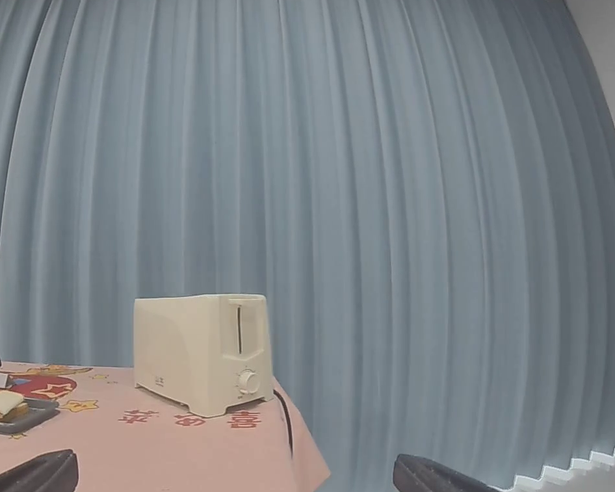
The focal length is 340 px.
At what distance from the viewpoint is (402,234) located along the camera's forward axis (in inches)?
52.64

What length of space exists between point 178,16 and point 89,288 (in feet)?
4.31

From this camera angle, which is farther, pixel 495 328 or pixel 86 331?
pixel 495 328

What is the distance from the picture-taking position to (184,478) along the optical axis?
0.23m

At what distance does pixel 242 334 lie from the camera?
0.44m

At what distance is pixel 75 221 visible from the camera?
1193 mm

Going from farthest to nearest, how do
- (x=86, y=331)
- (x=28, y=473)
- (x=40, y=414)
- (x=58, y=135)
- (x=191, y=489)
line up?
(x=58, y=135) → (x=86, y=331) → (x=40, y=414) → (x=191, y=489) → (x=28, y=473)

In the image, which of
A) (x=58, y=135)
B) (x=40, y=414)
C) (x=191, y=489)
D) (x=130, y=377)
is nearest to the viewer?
(x=191, y=489)

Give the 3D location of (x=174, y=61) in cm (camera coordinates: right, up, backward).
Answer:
(-54.4, 82.8, -134.6)

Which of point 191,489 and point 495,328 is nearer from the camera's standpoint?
point 191,489

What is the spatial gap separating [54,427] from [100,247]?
1020mm

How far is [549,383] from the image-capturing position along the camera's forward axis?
1330 millimetres

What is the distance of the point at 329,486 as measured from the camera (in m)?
1.15

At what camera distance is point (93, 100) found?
1.25 metres

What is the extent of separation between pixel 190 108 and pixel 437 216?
107.1 cm

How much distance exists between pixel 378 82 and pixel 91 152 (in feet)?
4.00

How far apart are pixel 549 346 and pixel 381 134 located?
3.807ft

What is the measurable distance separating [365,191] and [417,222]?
0.783 ft

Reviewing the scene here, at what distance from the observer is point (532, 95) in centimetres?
156.1

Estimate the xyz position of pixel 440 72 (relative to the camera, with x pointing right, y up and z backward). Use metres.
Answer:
(0.626, 0.797, -1.496)

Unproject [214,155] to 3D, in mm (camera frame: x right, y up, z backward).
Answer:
(-348, 357, -1287)

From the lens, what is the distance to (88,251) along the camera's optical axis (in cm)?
113.8

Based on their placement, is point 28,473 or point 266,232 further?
point 266,232
